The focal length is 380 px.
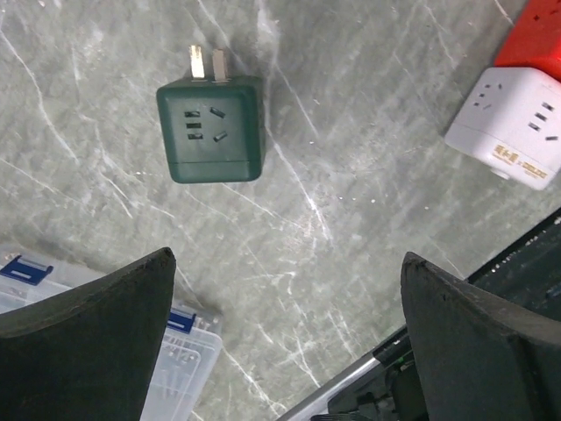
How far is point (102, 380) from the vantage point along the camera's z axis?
97 millimetres

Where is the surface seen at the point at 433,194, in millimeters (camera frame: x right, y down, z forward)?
(122, -13, 293)

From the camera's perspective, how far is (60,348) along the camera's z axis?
0.265 feet

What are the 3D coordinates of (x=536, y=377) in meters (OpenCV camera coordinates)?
(0.042, 0.028, 0.059)

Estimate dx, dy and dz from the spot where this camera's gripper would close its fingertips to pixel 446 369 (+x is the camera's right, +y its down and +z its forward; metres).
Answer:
(0.041, 0.024, -0.052)

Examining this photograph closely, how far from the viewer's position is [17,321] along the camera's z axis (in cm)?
8.0

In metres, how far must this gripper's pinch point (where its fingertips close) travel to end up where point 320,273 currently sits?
0.18

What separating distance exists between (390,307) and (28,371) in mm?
314

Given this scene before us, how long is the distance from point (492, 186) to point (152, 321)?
27.0cm

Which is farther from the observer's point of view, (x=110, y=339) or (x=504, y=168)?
(x=504, y=168)

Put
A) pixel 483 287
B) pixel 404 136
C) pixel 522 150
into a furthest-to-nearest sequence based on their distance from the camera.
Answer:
pixel 483 287 → pixel 404 136 → pixel 522 150

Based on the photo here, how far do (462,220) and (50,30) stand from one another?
328 millimetres

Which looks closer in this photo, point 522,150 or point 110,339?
point 110,339

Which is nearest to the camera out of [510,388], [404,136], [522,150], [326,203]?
[510,388]

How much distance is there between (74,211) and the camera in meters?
0.31

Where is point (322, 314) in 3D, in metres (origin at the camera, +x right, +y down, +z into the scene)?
(0.039, 0.096, 0.348)

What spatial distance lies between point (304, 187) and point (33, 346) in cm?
23.5

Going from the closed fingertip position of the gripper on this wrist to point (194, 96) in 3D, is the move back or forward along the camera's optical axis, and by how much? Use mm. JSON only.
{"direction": "forward", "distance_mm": 64}

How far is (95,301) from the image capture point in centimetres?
9.4

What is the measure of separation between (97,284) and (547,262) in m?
0.35

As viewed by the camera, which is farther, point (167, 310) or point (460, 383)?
point (167, 310)

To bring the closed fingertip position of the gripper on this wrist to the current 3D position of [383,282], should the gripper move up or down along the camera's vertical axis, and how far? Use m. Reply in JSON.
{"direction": "down", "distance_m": 0.046}

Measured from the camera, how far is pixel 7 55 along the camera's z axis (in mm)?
261

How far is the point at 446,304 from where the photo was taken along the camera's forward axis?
0.10 metres

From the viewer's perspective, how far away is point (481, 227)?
0.30 meters

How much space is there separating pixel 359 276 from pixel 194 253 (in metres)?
0.14

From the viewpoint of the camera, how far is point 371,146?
0.915 ft
